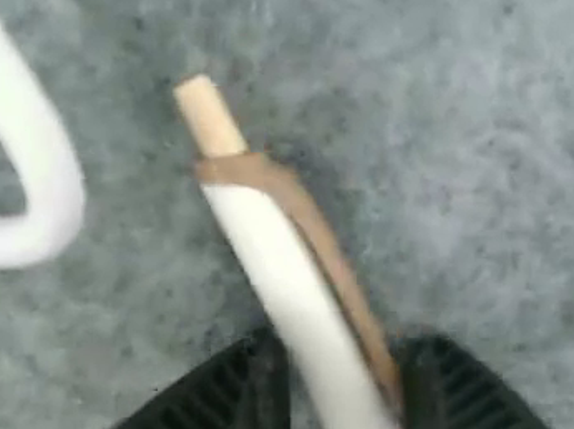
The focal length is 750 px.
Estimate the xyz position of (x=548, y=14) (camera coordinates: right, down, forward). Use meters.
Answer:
(0.038, -0.029, 0.107)

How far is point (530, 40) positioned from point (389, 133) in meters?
0.025

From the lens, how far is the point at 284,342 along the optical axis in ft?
0.379

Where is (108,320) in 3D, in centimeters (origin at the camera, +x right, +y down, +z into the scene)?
(-2.8, 1.7, 12.3)

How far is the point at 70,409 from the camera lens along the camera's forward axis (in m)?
0.127

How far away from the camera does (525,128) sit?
0.111m

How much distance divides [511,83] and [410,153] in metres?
0.018

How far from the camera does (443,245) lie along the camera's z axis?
0.116m

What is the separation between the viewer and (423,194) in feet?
0.377

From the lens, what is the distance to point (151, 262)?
12.1 centimetres

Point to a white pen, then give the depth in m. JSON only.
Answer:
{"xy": [276, 247], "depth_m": 0.111}

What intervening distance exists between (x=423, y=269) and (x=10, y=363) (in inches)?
2.70

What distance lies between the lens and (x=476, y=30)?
0.110 meters

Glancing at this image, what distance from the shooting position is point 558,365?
0.118 m

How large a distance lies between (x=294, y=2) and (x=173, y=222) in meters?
0.038
